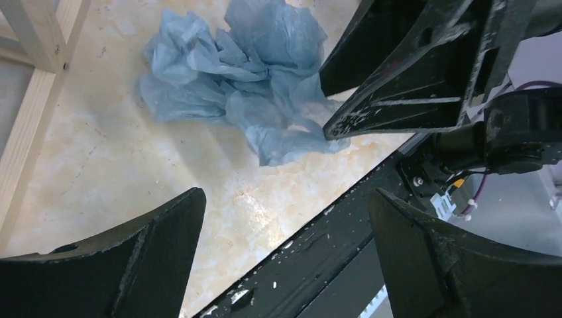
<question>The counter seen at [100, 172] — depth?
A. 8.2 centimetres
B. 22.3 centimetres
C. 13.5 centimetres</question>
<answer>B.</answer>
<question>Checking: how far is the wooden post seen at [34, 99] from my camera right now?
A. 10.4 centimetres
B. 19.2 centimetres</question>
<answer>B.</answer>
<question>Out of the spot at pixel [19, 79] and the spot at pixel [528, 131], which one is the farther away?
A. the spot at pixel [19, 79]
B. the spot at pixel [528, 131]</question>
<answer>B.</answer>
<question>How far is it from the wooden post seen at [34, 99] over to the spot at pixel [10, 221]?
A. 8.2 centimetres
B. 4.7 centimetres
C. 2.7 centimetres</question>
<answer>A.</answer>
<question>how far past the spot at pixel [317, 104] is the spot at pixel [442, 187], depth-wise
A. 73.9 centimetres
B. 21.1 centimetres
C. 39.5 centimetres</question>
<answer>B.</answer>
